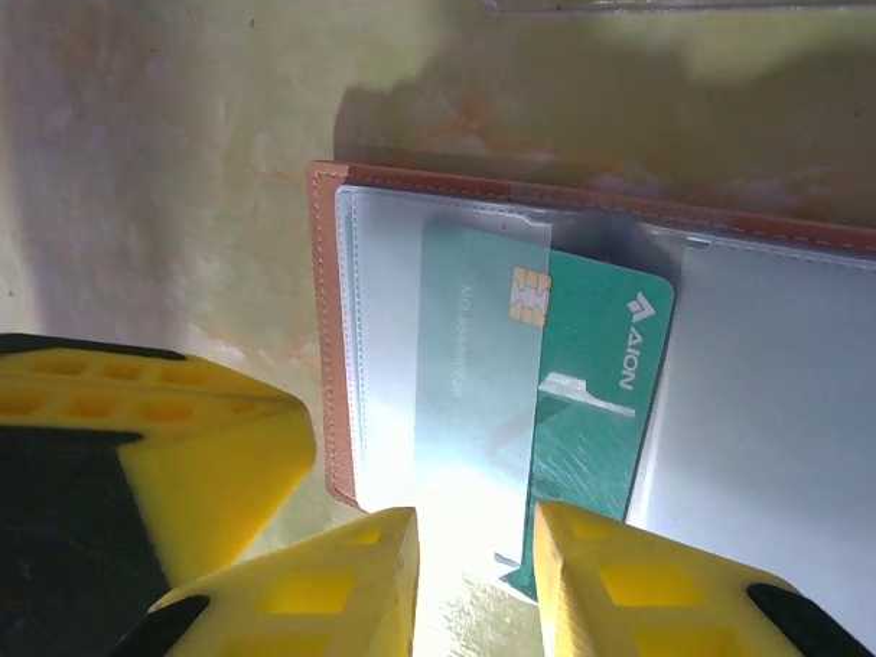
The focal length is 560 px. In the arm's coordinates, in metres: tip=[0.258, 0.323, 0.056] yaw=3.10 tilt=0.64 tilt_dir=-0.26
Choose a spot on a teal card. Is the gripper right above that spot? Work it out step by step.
Teal card: pixel (593, 397)
Where the gripper would land: (559, 450)
Gap right in the picture: about 0.006 m
Gap up in the picture: about 0.013 m
Picture right, in the arm's axes = (cos(yaw), sin(yaw)) = (cos(3.10), sin(3.10)) = (-0.999, 0.042)
Picture up, in the arm's axes = (-sin(yaw), cos(yaw)) = (-0.042, -0.999)
Move = gap right * picture right + gap up * picture up = 0.006 * (-0.999, 0.042) + 0.013 * (-0.042, -0.999) = (-0.007, -0.013) m
Goal = tip + move = (0.258, 0.323) + (-0.007, -0.013) = (0.251, 0.310) m
Distance to move = sqrt((-0.007)^2 + (-0.013)^2) = 0.015 m
Lined up (within 0.02 m)? 0.015 < 0.02, so yes
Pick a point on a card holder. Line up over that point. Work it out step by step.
Card holder: pixel (325, 324)
Where the gripper would land: (559, 450)
Gap right in the picture: about -0.081 m
Gap up in the picture: about 0.010 m
Picture right, in the arm's axes = (cos(yaw), sin(yaw)) = (cos(3.10), sin(3.10)) = (-0.999, 0.042)
Picture up, in the arm's axes = (-sin(yaw), cos(yaw)) = (-0.042, -0.999)
Move = gap right * picture right + gap up * picture up = -0.081 * (-0.999, 0.042) + 0.010 * (-0.042, -0.999) = (0.080, -0.013) m
Goal = tip + move = (0.258, 0.323) + (0.080, -0.013) = (0.338, 0.310) m
Distance to move = sqrt(0.080^2 + (-0.013)^2) = 0.081 m
Lined up before the move (within 0.02 m)? 0.081 >= 0.02, so no
